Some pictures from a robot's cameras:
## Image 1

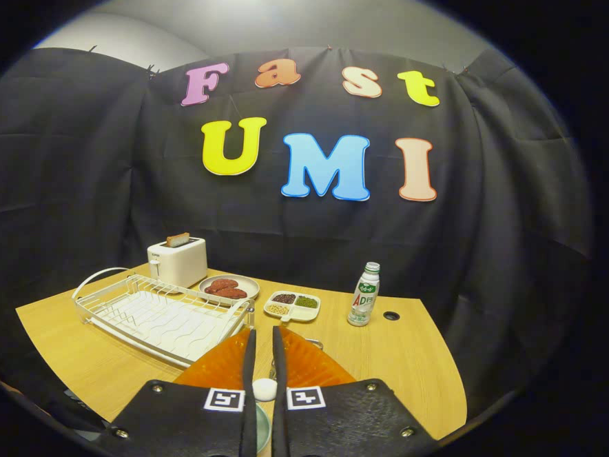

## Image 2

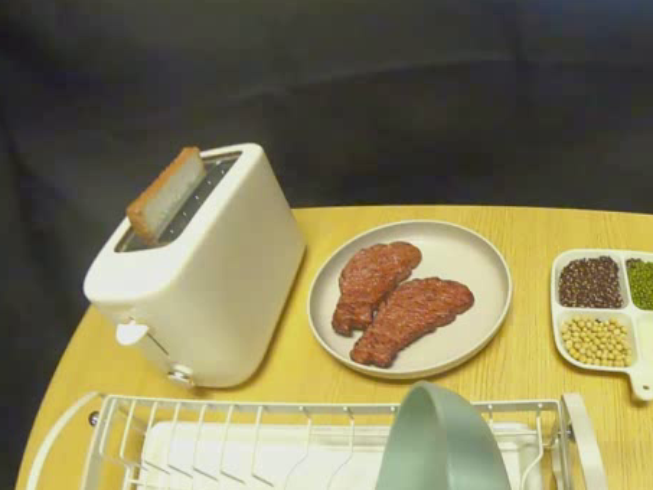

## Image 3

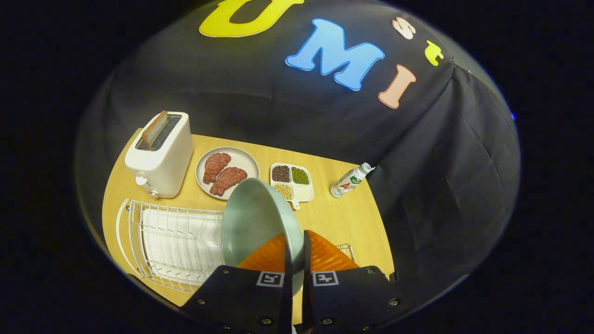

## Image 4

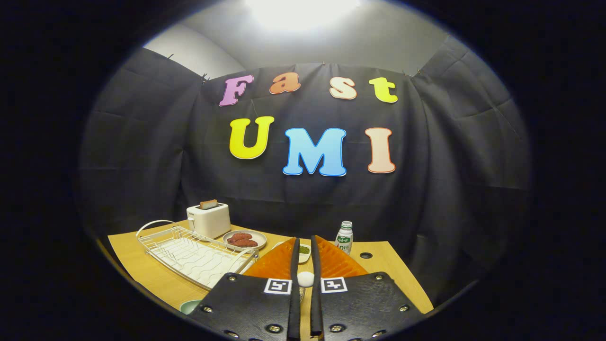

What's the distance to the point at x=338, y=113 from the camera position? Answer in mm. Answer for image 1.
About 783 mm.
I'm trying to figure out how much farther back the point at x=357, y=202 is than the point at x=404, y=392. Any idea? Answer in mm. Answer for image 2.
About 318 mm.
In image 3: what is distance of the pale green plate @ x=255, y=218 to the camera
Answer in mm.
The camera is 212 mm from the pale green plate @ x=255, y=218.
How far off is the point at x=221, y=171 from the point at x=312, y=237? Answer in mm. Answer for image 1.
I'd say 479 mm.
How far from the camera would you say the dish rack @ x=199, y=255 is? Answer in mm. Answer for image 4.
The depth is 376 mm.
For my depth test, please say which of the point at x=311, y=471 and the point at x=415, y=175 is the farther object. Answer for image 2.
The point at x=415, y=175 is farther.
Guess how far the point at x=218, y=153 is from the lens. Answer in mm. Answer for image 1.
The point at x=218, y=153 sits about 851 mm away.
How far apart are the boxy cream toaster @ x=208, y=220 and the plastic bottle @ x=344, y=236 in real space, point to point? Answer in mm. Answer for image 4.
Close to 536 mm.
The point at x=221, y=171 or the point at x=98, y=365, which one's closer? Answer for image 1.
It's the point at x=98, y=365.
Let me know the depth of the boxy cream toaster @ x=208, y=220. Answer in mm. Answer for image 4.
It's roughly 526 mm from the lens.
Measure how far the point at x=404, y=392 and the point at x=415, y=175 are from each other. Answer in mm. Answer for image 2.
About 366 mm.
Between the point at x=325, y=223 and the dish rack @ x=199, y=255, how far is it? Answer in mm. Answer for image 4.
approx 633 mm
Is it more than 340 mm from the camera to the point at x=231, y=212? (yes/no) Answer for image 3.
no
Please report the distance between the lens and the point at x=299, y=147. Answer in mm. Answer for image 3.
Roughly 747 mm from the viewpoint.
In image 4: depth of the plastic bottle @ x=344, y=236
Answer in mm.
I'd say 445 mm.
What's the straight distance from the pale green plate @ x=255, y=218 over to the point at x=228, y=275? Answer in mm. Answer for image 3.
My estimate is 156 mm.
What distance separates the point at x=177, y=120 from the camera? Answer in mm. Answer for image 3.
It's roughly 277 mm from the lens.
